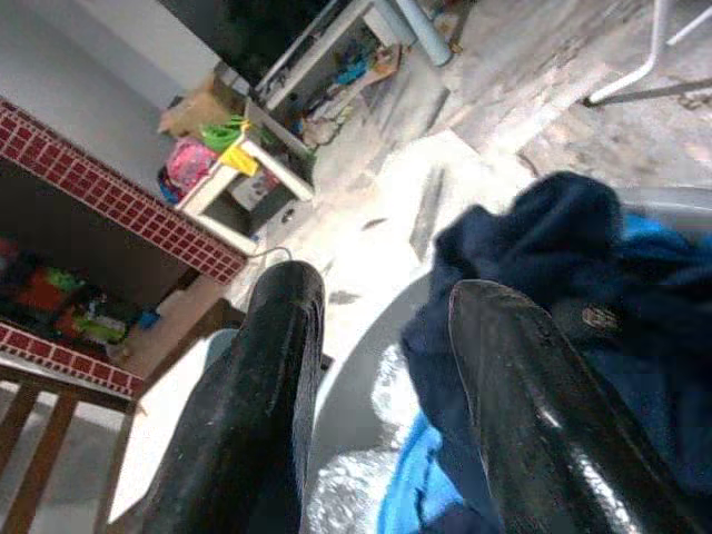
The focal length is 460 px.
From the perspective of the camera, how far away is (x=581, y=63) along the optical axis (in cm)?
116.0

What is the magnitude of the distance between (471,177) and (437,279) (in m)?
1.064

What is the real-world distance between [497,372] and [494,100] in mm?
1411

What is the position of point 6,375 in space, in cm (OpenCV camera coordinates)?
(-70.1, 21.8, 89.0)

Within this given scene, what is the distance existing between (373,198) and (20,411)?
1.077 meters

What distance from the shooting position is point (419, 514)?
21.9 cm

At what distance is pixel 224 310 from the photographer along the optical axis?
37.02 inches

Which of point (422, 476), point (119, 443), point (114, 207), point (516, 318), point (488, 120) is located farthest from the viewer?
point (114, 207)

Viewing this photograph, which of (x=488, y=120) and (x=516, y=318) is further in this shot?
(x=488, y=120)

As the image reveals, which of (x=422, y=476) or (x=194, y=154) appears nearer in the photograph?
(x=422, y=476)

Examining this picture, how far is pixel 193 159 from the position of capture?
169.4cm

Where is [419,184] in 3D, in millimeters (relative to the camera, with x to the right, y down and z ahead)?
(181, -247, 1370)

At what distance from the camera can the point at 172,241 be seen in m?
1.810

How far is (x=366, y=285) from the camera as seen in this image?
1.287m

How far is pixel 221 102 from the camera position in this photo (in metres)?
1.722

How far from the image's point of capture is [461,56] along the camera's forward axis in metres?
1.617

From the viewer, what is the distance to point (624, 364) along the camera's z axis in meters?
0.151

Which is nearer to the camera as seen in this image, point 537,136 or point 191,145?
point 537,136

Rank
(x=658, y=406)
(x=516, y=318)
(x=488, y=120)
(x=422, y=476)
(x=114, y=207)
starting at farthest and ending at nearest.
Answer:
(x=114, y=207)
(x=488, y=120)
(x=422, y=476)
(x=658, y=406)
(x=516, y=318)

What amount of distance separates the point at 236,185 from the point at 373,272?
2.848 ft

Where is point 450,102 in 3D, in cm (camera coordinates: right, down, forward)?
(29.9, -54.2, 150.1)

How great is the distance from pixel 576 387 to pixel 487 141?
50.65 inches

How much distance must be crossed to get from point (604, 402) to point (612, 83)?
1.123m
